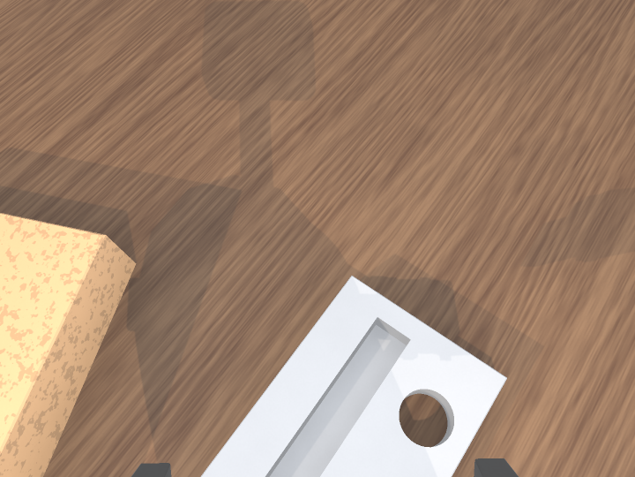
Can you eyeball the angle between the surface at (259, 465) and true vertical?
Roughly 90°
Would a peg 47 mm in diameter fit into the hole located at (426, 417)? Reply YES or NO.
NO
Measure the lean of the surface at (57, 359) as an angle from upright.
Roughly 0°
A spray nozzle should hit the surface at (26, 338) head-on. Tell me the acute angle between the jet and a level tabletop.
Roughly 90°
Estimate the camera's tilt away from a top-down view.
Roughly 26°
